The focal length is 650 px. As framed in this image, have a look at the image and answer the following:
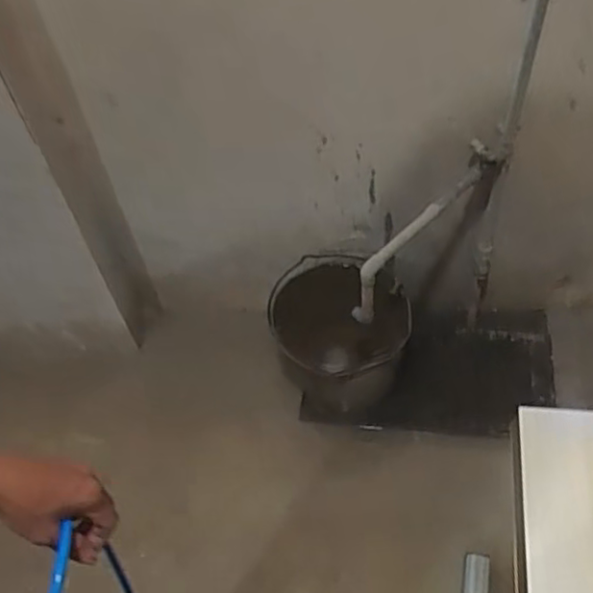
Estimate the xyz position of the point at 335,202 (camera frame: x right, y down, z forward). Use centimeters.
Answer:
(9.4, -20.4, 148.7)

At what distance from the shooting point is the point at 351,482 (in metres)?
1.492

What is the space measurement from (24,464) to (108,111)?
1009mm

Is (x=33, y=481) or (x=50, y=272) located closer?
(x=33, y=481)

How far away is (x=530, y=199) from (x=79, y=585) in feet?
4.133

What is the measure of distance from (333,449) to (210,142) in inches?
29.51

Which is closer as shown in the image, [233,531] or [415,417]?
[233,531]

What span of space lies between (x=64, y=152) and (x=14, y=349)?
0.686 m

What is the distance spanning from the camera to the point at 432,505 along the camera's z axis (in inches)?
55.47

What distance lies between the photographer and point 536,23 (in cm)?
122.2

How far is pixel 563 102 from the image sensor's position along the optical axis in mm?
1350

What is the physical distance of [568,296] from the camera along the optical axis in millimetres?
1734

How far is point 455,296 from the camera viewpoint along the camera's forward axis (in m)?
1.701

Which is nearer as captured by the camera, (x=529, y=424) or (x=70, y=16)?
(x=529, y=424)

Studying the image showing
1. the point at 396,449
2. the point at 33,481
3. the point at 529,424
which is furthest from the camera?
the point at 396,449

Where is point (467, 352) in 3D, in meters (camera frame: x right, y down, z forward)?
(0.459, 0.150, 1.688)

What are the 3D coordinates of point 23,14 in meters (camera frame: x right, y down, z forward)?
(-0.457, -0.470, 1.246)

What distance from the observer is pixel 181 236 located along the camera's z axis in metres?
1.656

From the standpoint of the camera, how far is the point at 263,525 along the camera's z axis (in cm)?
148.1

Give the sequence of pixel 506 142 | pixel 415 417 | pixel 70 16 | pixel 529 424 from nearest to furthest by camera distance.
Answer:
pixel 529 424, pixel 70 16, pixel 506 142, pixel 415 417

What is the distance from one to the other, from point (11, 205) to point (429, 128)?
837mm

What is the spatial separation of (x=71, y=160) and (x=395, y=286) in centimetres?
74.8

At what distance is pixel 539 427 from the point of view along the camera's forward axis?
603 millimetres
